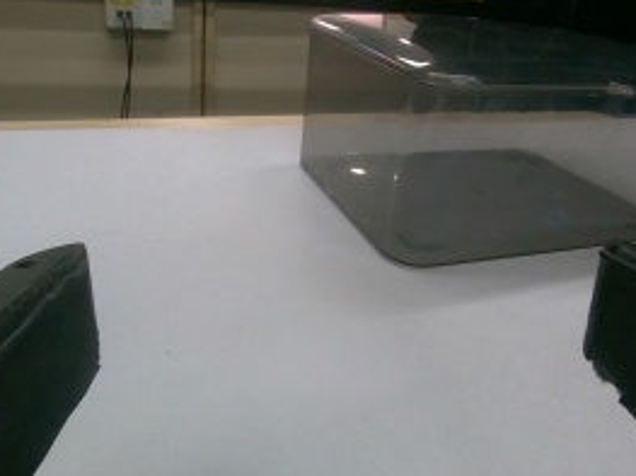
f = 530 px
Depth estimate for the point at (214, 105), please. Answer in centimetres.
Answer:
156.5cm
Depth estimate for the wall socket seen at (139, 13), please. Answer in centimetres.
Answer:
130.5cm
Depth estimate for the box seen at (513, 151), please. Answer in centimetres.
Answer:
26.3cm
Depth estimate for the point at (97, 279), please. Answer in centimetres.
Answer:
24.2cm
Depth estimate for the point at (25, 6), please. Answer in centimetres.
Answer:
121.3cm
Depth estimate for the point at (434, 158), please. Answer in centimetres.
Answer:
25.1cm
